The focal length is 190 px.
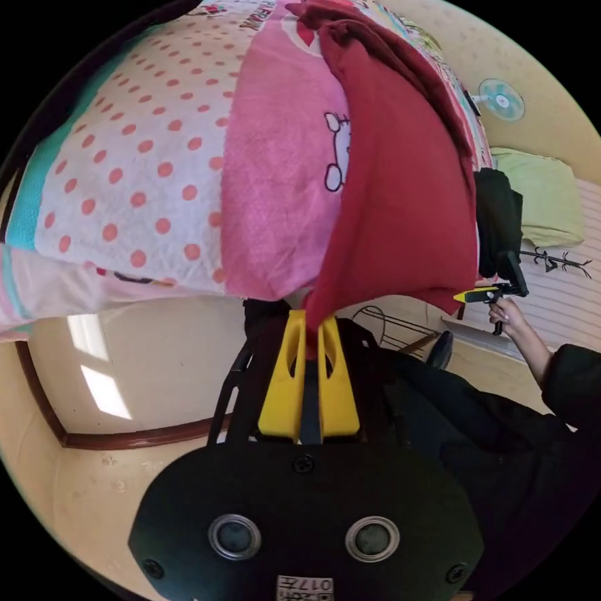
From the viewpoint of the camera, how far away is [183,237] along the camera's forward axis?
3.61 inches

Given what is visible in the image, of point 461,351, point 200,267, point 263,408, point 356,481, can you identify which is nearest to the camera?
point 356,481

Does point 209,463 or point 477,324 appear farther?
point 477,324

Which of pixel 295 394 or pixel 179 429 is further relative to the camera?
pixel 179 429

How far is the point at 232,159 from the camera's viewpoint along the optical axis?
9.4cm

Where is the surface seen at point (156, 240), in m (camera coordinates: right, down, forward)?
(-0.077, -0.033, 0.084)

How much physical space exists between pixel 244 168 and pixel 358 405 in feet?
0.45

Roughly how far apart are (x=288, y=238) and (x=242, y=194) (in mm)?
42

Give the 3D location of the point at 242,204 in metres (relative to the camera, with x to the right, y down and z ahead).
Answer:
(-0.035, -0.058, 0.104)

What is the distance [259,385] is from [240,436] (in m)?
0.02

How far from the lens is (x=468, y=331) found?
1567mm

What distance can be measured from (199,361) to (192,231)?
73.5 cm

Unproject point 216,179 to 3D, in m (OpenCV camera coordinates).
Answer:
(-0.048, -0.069, 0.092)

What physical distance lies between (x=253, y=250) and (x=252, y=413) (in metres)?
0.09

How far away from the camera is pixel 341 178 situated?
13.5cm

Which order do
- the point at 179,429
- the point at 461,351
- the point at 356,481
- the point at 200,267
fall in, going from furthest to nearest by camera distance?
the point at 461,351 > the point at 179,429 > the point at 200,267 > the point at 356,481

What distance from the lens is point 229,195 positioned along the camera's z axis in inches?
3.88

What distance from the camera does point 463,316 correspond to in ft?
6.20

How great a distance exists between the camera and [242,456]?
4.4 cm

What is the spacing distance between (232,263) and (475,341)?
2.32 meters

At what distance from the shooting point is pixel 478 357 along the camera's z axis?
1.15 m

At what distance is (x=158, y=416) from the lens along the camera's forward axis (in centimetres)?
61.2

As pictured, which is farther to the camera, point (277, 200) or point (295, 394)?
point (277, 200)
